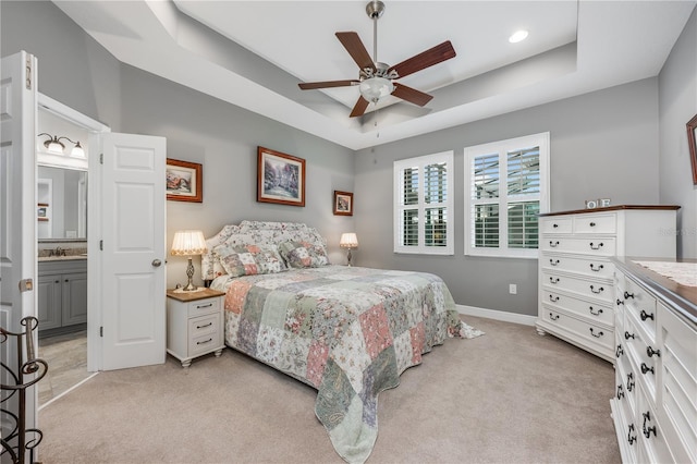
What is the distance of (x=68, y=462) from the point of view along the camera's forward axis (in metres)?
1.50

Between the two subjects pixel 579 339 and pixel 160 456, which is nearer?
pixel 160 456

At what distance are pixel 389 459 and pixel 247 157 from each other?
3551 mm

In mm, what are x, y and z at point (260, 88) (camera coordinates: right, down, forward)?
(-983, -1606, 3268)

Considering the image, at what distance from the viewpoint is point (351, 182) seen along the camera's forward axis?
5.48 m

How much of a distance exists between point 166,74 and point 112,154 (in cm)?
110

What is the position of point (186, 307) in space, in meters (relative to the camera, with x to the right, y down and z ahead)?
(-1.44, 0.67, 2.59)

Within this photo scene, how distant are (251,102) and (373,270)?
2.58 meters

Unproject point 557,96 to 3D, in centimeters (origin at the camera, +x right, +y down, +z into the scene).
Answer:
(244, -158, 340)

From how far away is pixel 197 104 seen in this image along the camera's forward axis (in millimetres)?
3367

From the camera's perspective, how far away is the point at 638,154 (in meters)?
3.02

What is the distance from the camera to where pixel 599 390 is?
7.11ft

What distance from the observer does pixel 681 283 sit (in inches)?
36.8

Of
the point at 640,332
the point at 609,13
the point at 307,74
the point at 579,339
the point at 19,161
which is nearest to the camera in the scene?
the point at 640,332

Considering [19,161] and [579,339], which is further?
[579,339]

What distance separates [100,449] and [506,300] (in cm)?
414

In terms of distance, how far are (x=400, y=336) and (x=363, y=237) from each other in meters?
3.11

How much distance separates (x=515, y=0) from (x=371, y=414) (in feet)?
10.9

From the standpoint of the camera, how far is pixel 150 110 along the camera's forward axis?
3.00 metres

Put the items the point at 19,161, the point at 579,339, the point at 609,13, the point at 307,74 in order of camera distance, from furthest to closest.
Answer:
the point at 307,74 → the point at 579,339 → the point at 609,13 → the point at 19,161

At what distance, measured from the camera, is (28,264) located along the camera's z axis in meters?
1.46

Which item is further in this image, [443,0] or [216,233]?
[216,233]

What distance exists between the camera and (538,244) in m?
3.52
